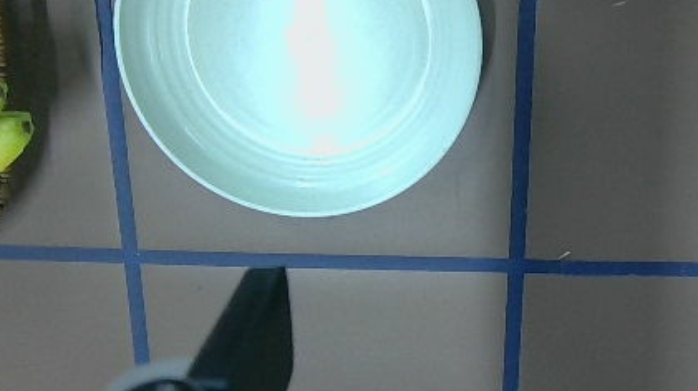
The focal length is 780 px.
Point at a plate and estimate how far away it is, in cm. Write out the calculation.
Position in the image: (299, 32)
Edges: (115, 34), (479, 34)
Apparent size = 479 - 115 = 364 px
True size ~ 19.6 cm
Depth = focal length * true size / apparent size = 780 * 19.6 / 364 = 42.0 cm
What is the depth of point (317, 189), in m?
0.449
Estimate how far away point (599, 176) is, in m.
0.460
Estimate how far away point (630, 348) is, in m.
0.493
